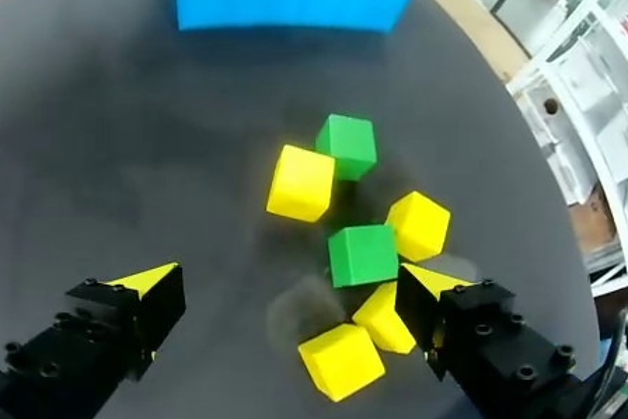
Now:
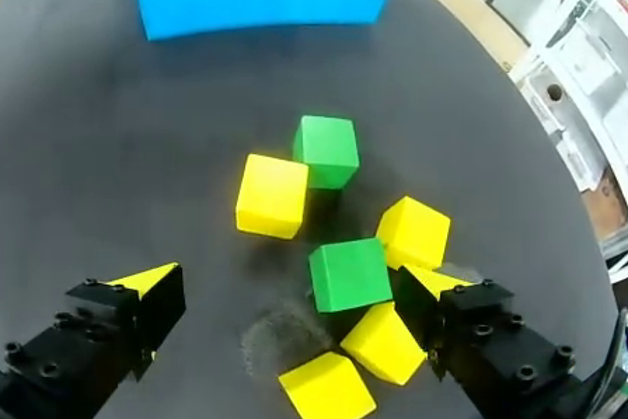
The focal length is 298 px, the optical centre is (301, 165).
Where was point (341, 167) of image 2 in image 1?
[361, 162]
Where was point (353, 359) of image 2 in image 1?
[366, 328]
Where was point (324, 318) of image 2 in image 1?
[339, 293]
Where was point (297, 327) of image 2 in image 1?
[316, 300]
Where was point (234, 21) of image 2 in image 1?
[262, 20]
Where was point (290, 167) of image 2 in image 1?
[320, 159]
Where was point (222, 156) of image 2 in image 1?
[251, 144]
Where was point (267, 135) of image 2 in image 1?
[292, 128]
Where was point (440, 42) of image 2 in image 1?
[448, 54]
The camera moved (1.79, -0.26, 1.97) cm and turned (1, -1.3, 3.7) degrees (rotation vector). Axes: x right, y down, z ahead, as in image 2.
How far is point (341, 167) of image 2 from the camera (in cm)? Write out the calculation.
Same point in image 1: (361, 162)
Lens distortion: small
Corrected for the turn = (361, 162) rotated by (-1, 1.3, -3.7) degrees = (368, 163)
Disparity in x = 368 − 341 = 27 px
Pixels from centre = 368 − 301 = 67 px
Depth = (focal length × move right − pixels from centre × move ahead) / disparity = (298 × 1.79 − 67 × 1.97) / 27 = (533.42 − 131.99) / 27 = 401.43 / 27 = 14.9 cm
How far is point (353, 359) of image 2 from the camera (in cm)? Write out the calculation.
Same point in image 1: (366, 328)
Lens distortion: too large to triangulate
Estimated depth ≈ 12.4 cm
